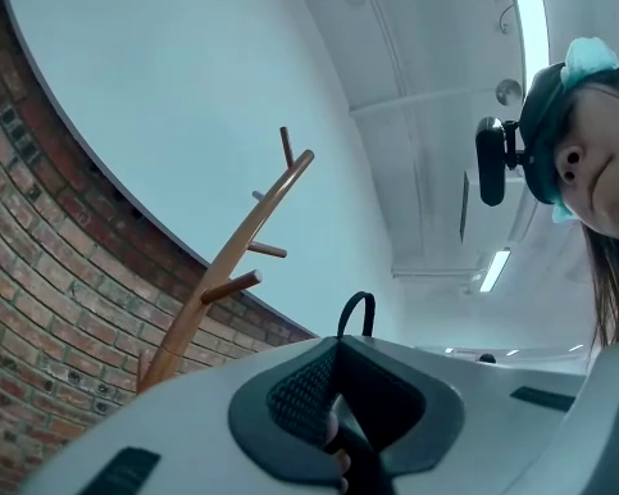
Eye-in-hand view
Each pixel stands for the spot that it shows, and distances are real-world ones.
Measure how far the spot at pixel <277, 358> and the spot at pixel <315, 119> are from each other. 4.4 feet
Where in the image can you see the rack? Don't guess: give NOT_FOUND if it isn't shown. <230, 267>
